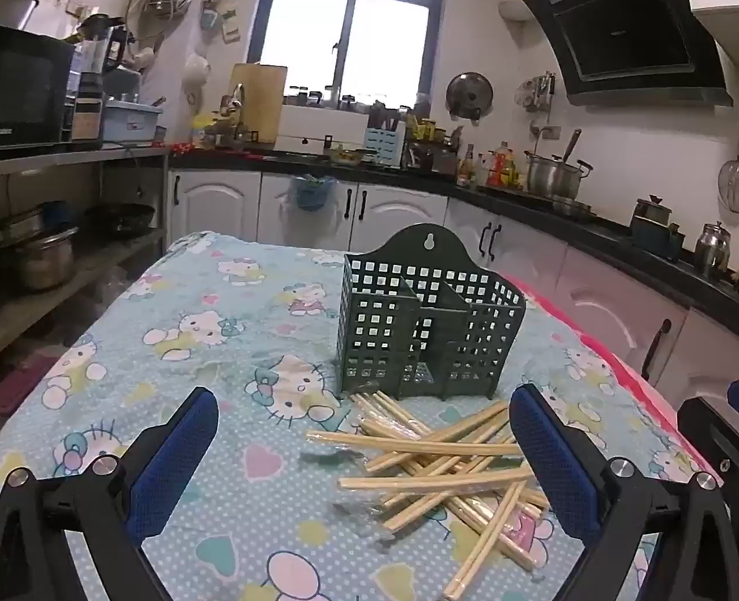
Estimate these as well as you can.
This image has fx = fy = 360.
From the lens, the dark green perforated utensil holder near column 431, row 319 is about 323 mm away.
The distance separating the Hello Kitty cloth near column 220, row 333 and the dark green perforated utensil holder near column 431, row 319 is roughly 244 mm.
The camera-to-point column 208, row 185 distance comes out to 1331 mm.
